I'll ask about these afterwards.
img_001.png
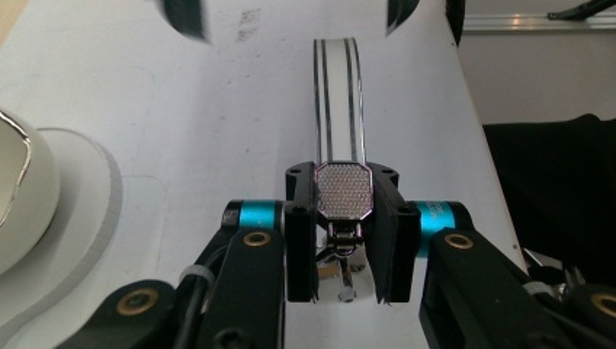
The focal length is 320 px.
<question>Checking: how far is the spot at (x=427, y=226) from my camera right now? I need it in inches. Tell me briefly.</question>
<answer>About 3.0 inches.</answer>
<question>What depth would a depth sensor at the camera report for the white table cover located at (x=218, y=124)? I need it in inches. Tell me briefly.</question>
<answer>Maybe 11.5 inches.</answer>
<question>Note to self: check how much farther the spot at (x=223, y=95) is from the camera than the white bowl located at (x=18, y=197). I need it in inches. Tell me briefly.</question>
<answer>4.4 inches.</answer>
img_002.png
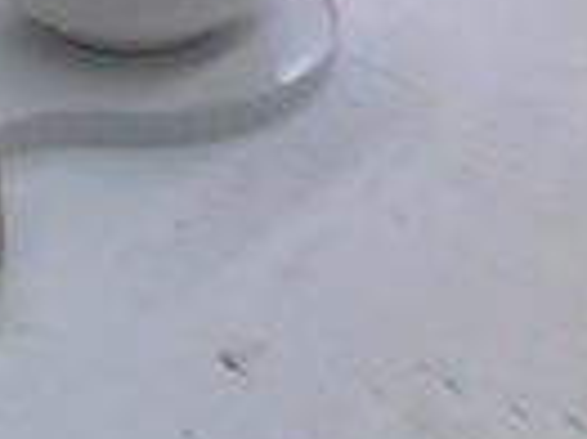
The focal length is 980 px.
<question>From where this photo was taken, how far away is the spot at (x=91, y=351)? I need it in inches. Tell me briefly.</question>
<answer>The spot at (x=91, y=351) sits about 10.5 inches away.</answer>
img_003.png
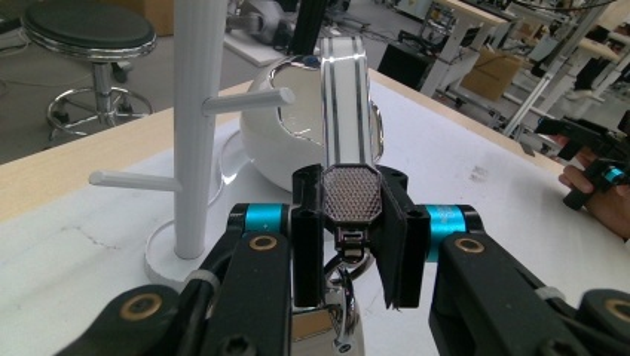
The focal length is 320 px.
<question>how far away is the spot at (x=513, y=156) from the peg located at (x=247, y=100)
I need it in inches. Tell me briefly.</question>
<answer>Just about 22.0 inches.</answer>
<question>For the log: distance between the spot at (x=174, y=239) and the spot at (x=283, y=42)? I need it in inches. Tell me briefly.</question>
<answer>Approximately 90.9 inches.</answer>
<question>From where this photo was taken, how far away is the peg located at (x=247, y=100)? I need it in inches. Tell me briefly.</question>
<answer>Somewhere near 5.2 inches.</answer>
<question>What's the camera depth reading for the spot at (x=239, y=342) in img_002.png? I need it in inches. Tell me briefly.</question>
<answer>I'd say 11.0 inches.</answer>
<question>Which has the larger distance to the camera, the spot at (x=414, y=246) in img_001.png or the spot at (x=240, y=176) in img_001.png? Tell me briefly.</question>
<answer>The spot at (x=240, y=176) in img_001.png is deeper.</answer>
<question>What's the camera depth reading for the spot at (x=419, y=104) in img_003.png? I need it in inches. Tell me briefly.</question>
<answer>Estimated at 25.5 inches.</answer>
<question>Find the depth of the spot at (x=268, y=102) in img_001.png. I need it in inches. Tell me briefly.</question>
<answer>Approximately 11.7 inches.</answer>
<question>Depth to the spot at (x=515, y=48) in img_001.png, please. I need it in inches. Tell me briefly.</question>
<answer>It's roughly 39.7 inches from the lens.</answer>
